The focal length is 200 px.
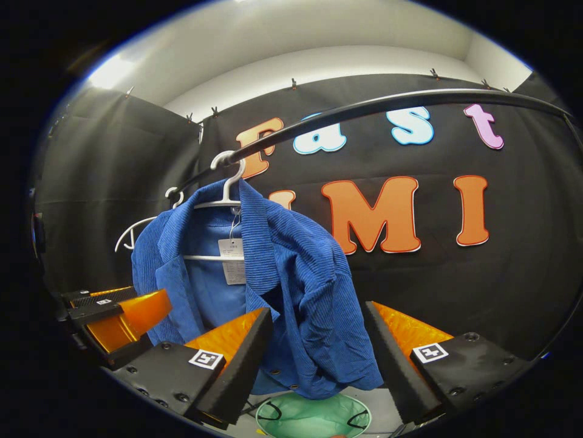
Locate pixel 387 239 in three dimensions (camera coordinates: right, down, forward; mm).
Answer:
(354, 88, 663)

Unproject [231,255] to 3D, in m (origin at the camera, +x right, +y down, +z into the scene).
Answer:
(-0.100, 0.066, 0.305)

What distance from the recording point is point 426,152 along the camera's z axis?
1.959 feet

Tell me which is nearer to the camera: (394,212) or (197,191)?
(197,191)

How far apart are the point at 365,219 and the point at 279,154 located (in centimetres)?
49.4

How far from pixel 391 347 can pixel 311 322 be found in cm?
20.6

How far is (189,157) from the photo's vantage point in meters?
0.994

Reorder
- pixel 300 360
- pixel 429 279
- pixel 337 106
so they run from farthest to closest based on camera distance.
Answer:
pixel 337 106
pixel 429 279
pixel 300 360

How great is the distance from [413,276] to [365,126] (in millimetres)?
718

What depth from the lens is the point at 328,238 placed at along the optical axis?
0.305 metres

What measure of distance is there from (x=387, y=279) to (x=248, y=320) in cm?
70.7

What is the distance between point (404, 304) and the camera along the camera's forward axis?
0.629 metres

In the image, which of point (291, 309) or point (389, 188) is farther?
point (389, 188)

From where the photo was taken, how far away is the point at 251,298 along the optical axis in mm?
267

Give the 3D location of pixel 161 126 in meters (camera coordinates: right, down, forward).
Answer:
(-0.677, -0.532, 0.725)

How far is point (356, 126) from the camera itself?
712mm

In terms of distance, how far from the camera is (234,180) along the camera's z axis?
310 millimetres

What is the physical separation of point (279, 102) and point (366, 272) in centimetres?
101.7

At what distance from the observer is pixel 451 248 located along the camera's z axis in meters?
0.556

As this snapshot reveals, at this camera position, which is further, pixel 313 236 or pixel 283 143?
pixel 283 143

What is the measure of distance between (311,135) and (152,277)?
812mm

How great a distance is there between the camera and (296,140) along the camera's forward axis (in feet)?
2.683

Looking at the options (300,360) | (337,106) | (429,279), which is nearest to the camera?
(300,360)
